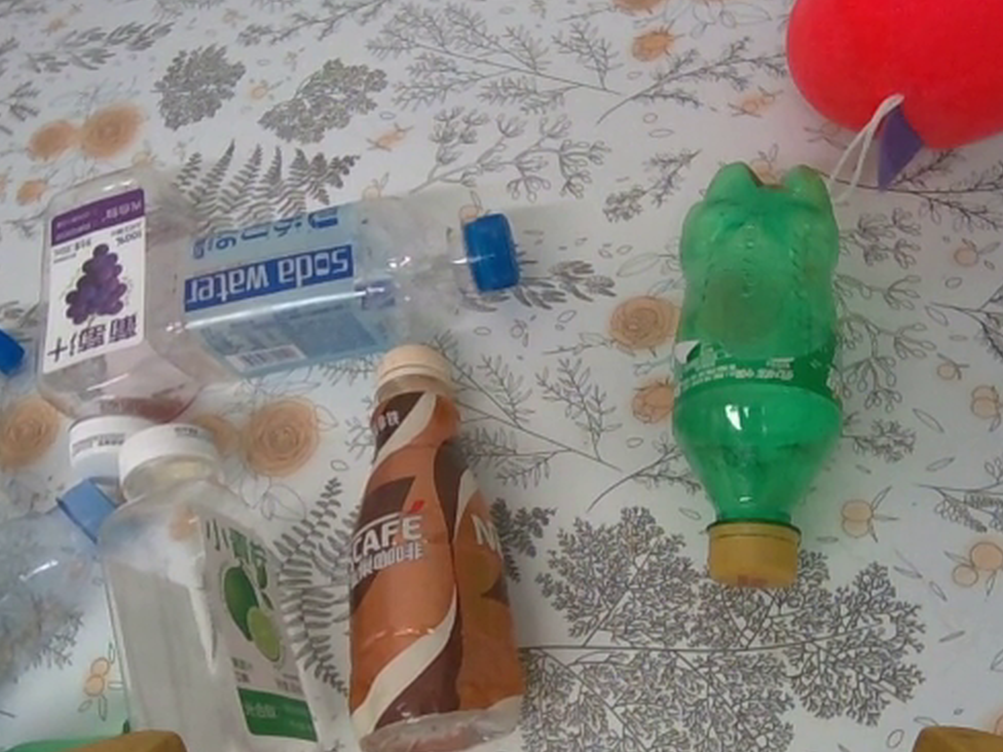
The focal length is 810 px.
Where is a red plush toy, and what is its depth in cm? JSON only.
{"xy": [979, 56], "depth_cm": 28.8}
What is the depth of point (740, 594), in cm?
31.0
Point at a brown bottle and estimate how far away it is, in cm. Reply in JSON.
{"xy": [434, 662], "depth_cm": 26.1}
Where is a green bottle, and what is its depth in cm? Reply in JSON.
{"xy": [759, 414], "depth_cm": 27.5}
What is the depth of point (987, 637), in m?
0.287
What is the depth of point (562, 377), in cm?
35.9
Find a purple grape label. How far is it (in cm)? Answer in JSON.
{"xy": [93, 218], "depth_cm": 39.5}
